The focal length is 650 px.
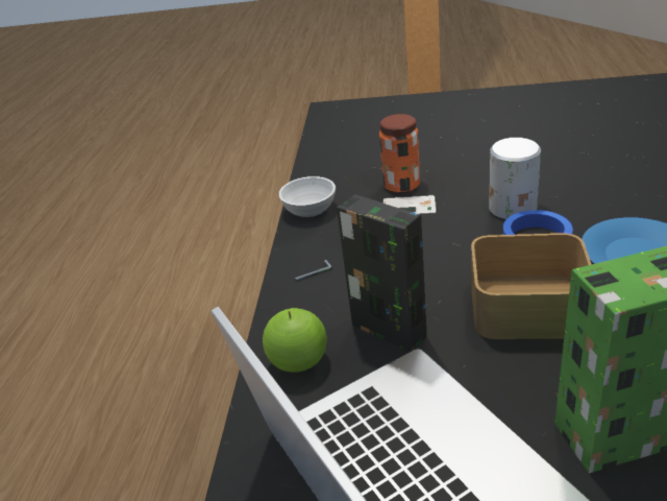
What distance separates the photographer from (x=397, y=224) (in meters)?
0.714

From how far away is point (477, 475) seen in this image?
641 mm

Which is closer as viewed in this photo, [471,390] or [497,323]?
[471,390]

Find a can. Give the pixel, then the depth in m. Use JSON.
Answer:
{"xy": [514, 176], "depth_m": 0.975}

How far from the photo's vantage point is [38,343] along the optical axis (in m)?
1.898

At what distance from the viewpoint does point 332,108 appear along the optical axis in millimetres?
1486

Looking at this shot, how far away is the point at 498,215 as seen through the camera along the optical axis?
1.026 m

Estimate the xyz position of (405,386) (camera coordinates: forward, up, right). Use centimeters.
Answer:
(74.8, -15.6, 8.3)

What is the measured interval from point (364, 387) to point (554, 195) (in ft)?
1.698

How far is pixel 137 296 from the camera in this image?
6.667 ft

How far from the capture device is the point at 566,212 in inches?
40.35

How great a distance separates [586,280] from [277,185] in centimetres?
203.1

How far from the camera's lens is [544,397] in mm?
727

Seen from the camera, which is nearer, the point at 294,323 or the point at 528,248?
the point at 294,323

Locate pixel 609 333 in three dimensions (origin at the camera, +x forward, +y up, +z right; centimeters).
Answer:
(54.2, -6.9, 22.9)

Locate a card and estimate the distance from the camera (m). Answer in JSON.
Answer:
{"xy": [414, 204], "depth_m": 1.098}

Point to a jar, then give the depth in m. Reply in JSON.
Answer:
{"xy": [399, 153], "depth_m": 1.085}

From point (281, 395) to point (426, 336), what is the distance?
1.163 feet

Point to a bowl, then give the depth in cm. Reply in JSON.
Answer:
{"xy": [307, 194], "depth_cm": 114.2}

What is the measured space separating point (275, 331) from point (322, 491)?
243 millimetres
